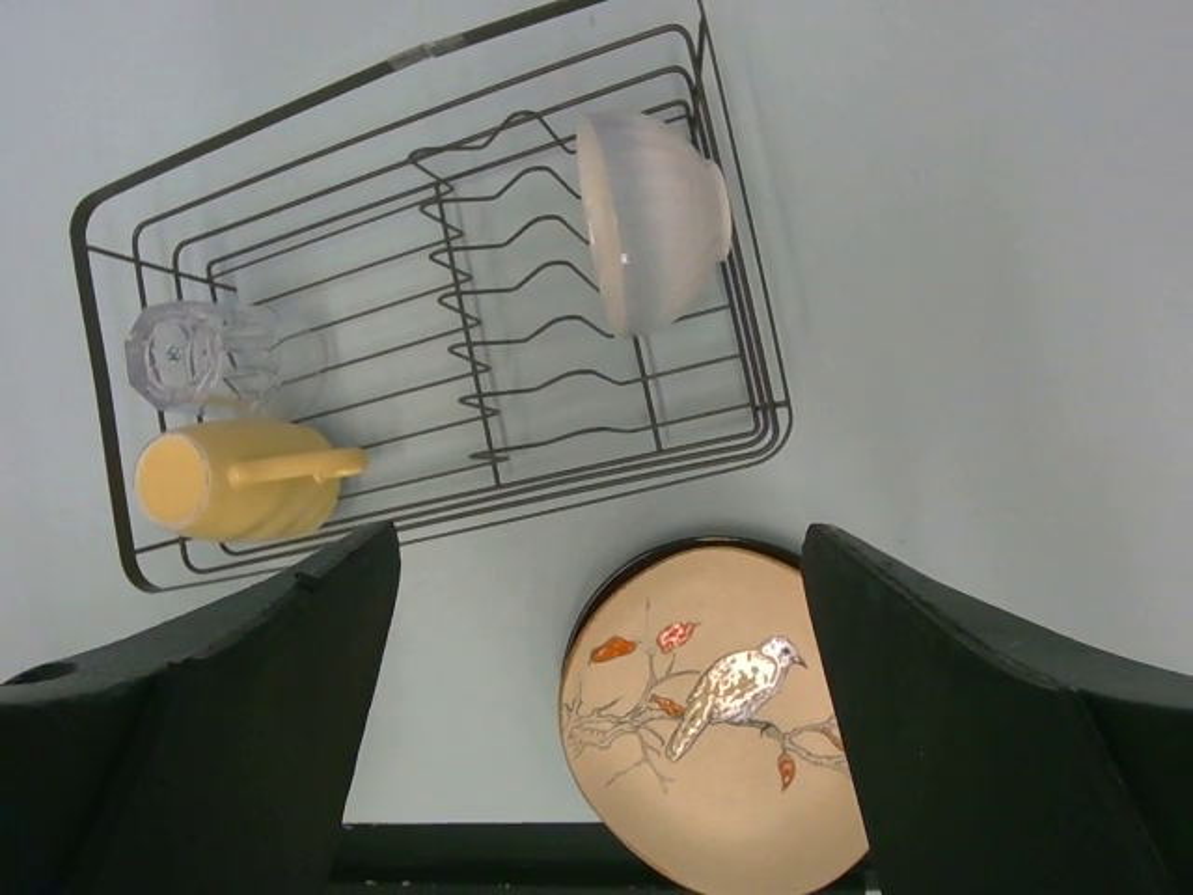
> How much distance separates the camera from the yellow-orange handled mug?
Maybe 41.4 centimetres.
> Am I right that the yellow-orange handled mug is wider than 10 centimetres? Reply YES or NO.
NO
> If you stretched a string from the plate at x=698, y=722 straight to the yellow-orange handled mug at x=237, y=480, how long would it be?
Looks like 30.7 centimetres.
